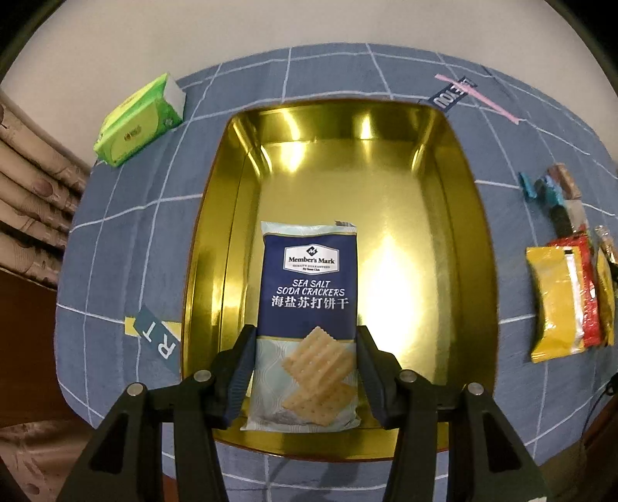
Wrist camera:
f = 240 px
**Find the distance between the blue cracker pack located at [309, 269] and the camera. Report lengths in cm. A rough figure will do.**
Roughly 12 cm

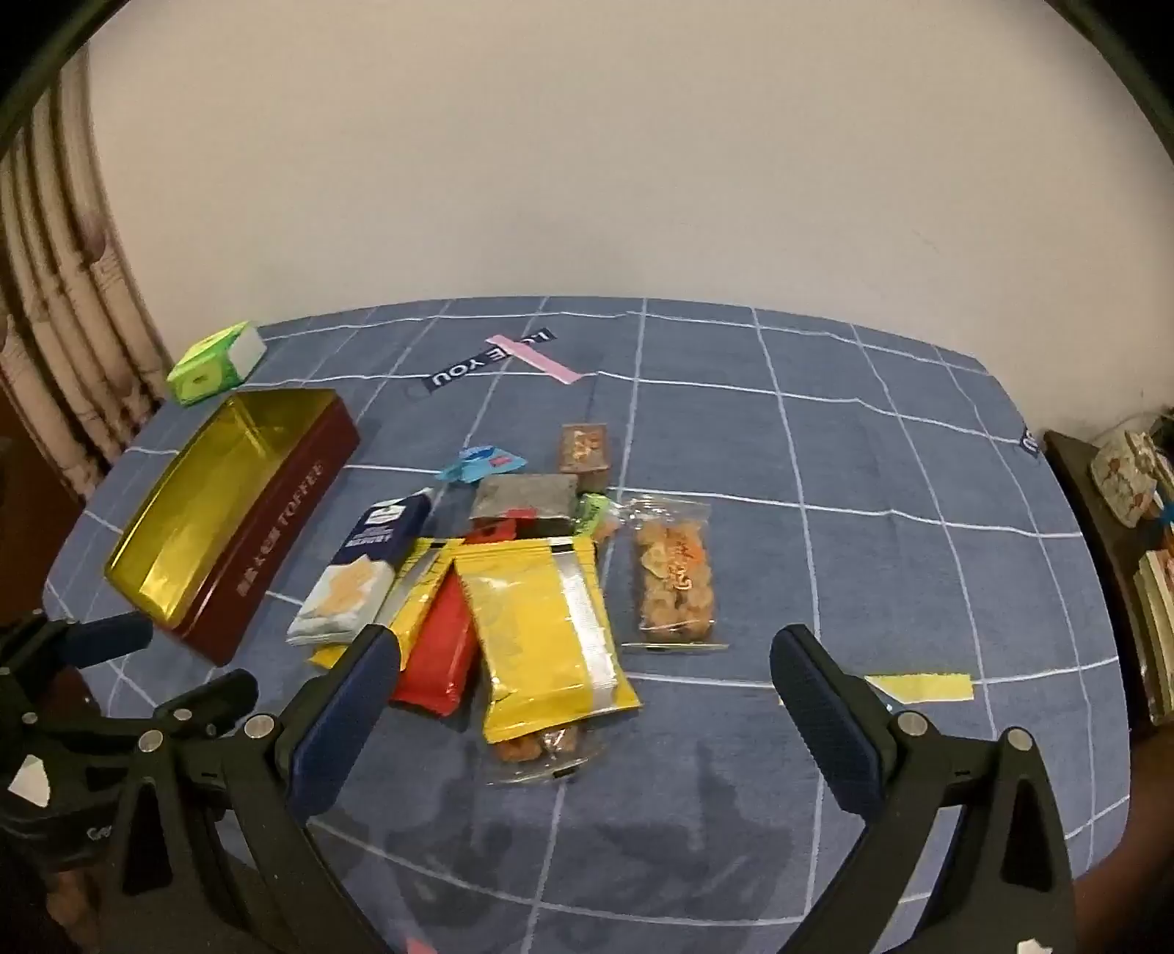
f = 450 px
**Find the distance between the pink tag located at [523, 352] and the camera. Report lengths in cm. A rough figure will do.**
Roughly 42 cm

